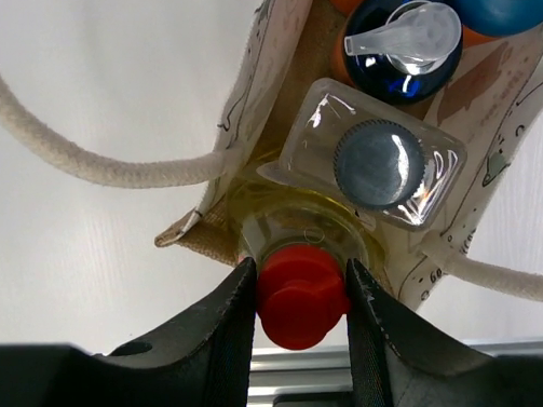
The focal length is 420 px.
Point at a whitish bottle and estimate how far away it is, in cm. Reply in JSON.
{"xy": [379, 163], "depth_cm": 16.1}
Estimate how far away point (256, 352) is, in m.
0.393
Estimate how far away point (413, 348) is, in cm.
7.6
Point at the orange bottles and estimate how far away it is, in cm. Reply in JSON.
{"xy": [398, 46], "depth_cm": 15.1}
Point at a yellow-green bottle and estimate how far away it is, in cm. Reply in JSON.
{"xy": [290, 229], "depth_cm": 15.8}
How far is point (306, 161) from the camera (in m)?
0.178
